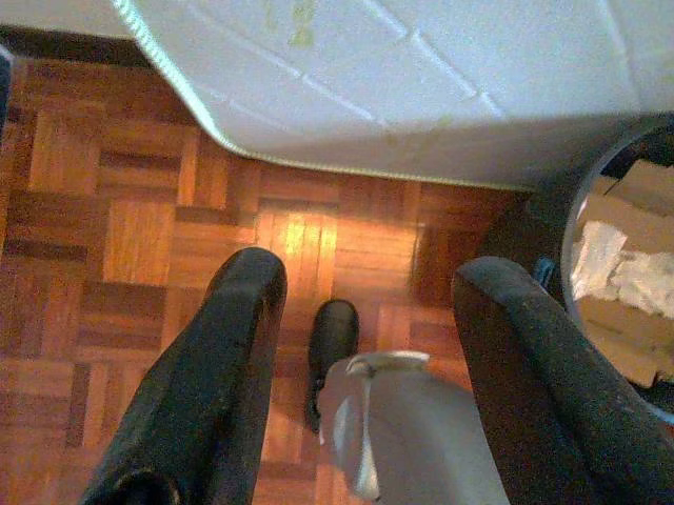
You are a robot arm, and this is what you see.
Operator: I want to know how far the wooden floor seen at (126, 209) is from the camera. Answer in a sentence.
Robot: The wooden floor seen at (126, 209) lies at roughly 64 cm from the camera.
Operator: how far the wooden floor seen at (126, 209) from point (30, 381)
Answer in a sentence.
Robot: distance from the wooden floor seen at (126, 209) to point (30, 381) is roughly 29 cm
Operator: Looking at this photo, is point (111, 308) or point (594, 308) farther from where the picture was taken? Answer in a sentence.
Robot: Of the pair point (111, 308) and point (594, 308), the one farther out is point (111, 308).
Operator: How far back from the lens is point (248, 257)? Answer in a sentence.
Robot: Point (248, 257) has a depth from the camera of 10 cm.
Operator: I'm checking: point (30, 381) further than 90 cm from the camera? Answer yes or no.
Robot: no
